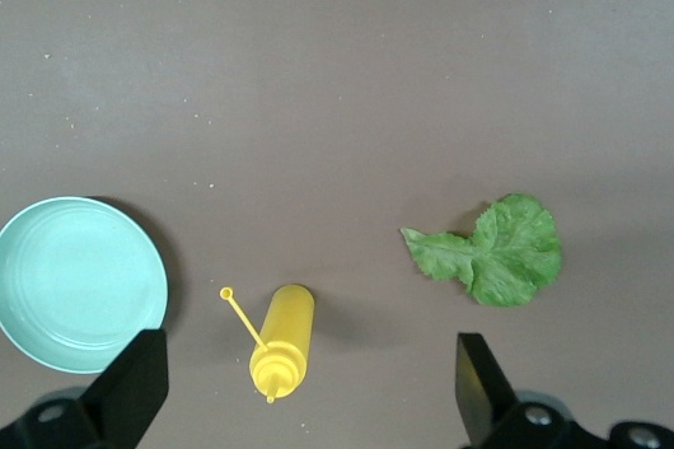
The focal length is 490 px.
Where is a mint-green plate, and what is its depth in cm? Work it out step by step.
Pixel: (75, 274)
Edge pixels: (5, 333), (142, 229)
Span in pixels = √((142 - 5)² + (333 - 229)²) = 172 px
Real span ≈ 19.3 cm
Depth = focal length · real span / span in pixels = 490 · 19.3 / 172 = 55.0 cm
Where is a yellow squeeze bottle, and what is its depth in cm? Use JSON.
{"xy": [279, 356], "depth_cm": 39.9}
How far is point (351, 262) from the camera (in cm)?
54.0
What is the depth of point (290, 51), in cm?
51.5
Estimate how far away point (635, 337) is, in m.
0.54
